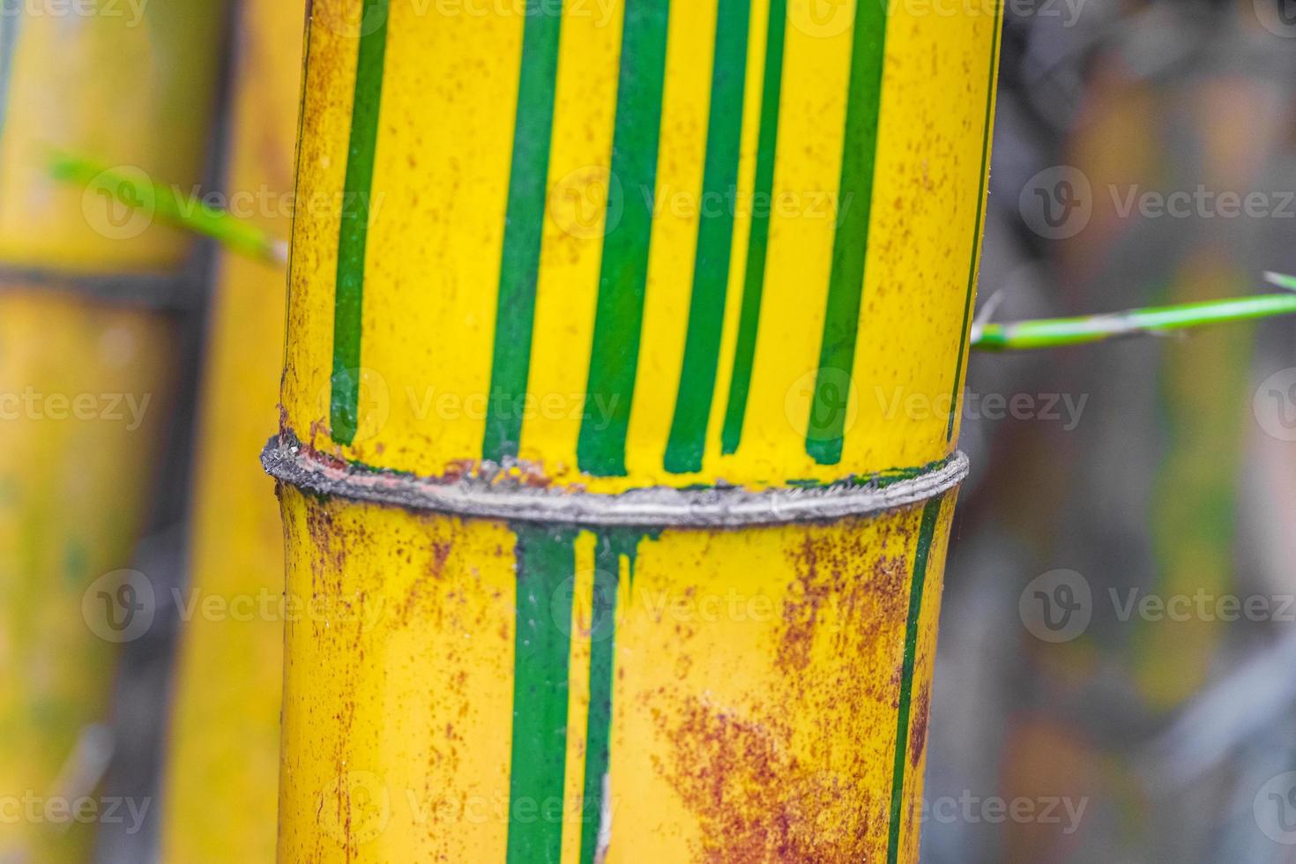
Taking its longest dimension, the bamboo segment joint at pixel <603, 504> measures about 3 inches.
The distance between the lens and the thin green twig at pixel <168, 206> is 10 inches.
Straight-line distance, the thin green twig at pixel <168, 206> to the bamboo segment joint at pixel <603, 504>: 4 inches.
